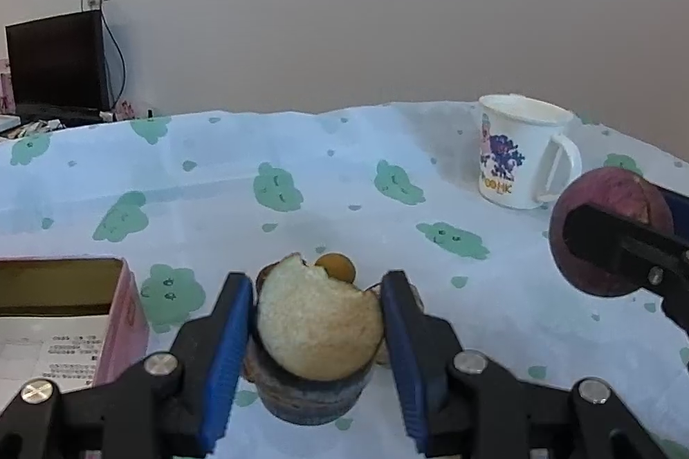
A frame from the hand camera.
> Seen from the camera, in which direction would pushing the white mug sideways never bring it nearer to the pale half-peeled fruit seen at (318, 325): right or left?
Right.
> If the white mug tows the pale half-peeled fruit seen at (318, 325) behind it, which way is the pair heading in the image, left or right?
Right.
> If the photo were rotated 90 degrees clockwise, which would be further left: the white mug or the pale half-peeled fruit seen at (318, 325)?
The pale half-peeled fruit.
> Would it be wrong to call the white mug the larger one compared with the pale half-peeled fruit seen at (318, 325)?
No.
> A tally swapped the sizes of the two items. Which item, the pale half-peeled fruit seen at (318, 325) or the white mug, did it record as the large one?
The pale half-peeled fruit.
